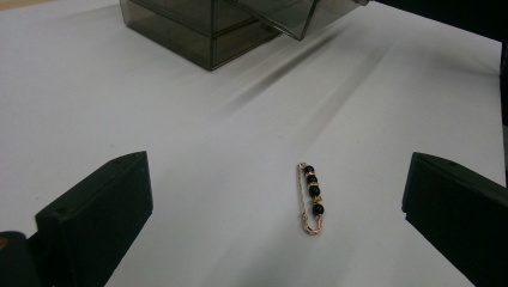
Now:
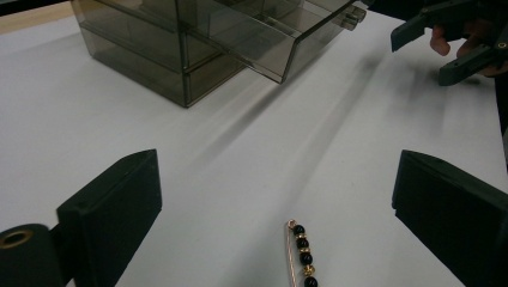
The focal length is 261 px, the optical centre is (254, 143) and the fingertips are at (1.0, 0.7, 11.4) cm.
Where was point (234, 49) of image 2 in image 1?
[259, 11]
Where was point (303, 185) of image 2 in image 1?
[314, 138]
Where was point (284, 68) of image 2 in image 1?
[303, 26]
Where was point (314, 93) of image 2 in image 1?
[331, 64]
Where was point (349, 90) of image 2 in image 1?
[364, 62]
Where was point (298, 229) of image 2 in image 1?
[309, 168]
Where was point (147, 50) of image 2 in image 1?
[180, 16]
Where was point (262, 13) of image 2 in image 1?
out of view
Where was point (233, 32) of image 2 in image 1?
[261, 1]
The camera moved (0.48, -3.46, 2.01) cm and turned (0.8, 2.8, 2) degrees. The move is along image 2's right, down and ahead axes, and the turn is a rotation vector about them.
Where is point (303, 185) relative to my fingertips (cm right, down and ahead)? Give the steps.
In image 1: (314, 138)
Lens distortion: small
With the camera's turn undone = (314, 138) rotated by (-0.8, -2.8, -2) degrees = (301, 140)
Parallax in y = 140 − 185 = -45 px
Pixels from centre = 140 − 143 = -3 px
Depth = (focal length × move down − pixels from centre × move ahead) / parallax = (261 × (-3.46) − (-3) × 2.01) / (-45) = (-903.06 − (-6.03)) / (-45) = -897.03 / (-45) = 19.9 cm
Right of the camera = (x − centre x) × depth / focal length = (303 − 254) × 19.9 / 261 = 3.7 cm
Down from the camera = (y − centre y) × depth / focal length = (185 − 143) × 19.9 / 261 = 3.2 cm
Offset = (right, down, depth) − fingertips = (3.7, 3.2, 19.9) − (1.0, 0.7, 11.4) = (2.7, 2.5, 8.5) cm
Between the fingers? no
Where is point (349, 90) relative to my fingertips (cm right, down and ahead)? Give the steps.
In image 1: (364, 62)
Lens distortion: small
With the camera's turn undone = (364, 62) rotated by (-0.8, -2.8, -2) degrees = (346, 64)
Parallax in y = 64 − 90 = -26 px
Pixels from centre = 64 − 143 = -79 px
Depth = (focal length × move down − pixels from centre × move ahead) / parallax = (261 × (-3.46) − (-79) × 2.01) / (-26) = (-903.06 − (-158.79)) / (-26) = -744.27 / (-26) = 28.6 cm
Right of the camera = (x − centre x) × depth / focal length = (349 − 254) × 28.6 / 261 = 10.4 cm
Down from the camera = (y − centre y) × depth / focal length = (90 − 143) × 28.6 / 261 = -5.8 cm
Offset = (right, down, depth) − fingertips = (10.4, -5.8, 28.6) − (1.0, 0.7, 11.4) = (9.4, -6.5, 17.2) cm
Between the fingers? no
